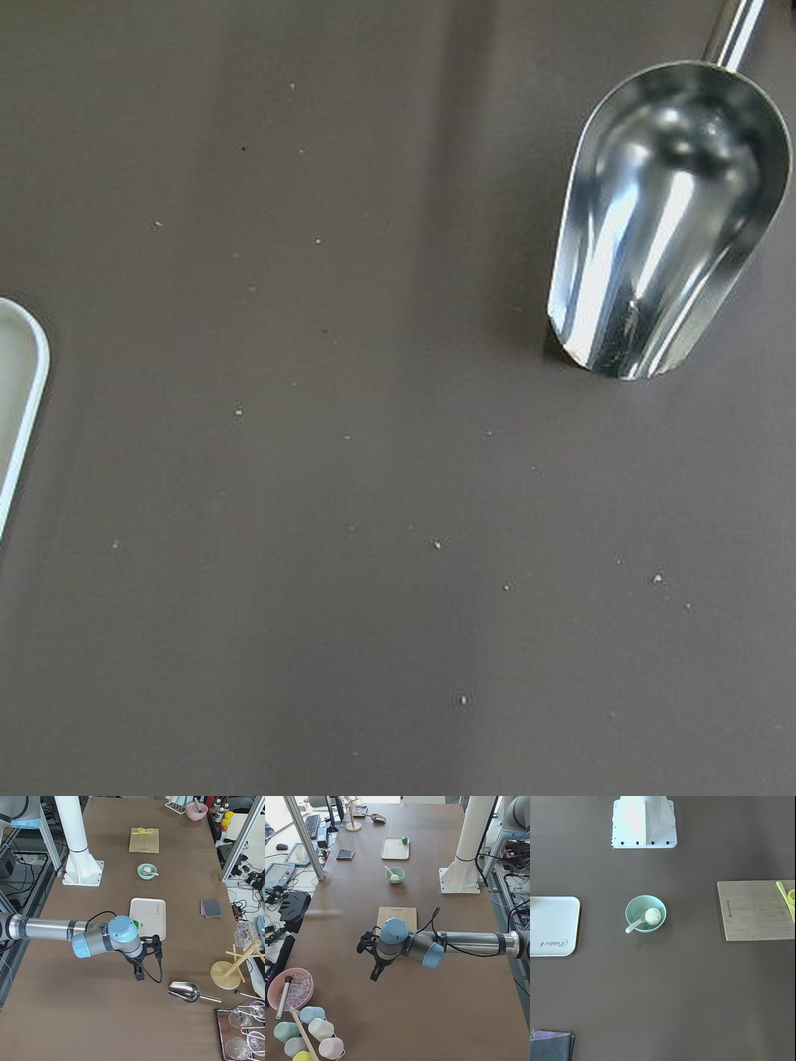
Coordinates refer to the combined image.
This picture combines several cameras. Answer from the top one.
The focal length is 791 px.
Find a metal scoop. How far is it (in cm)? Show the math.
Location: (667, 247)
Edges: (585, 125), (773, 219)
Apparent span = √((773 - 585)² + (219 - 125)²) = 210 px
Physical span ≈ 9.7 cm
Distance from the camera = focal length × physical span / apparent span = 791 × 9.7 / 210 = 36.5 cm
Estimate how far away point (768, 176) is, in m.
0.369
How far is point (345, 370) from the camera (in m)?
0.392
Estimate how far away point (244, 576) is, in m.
0.372
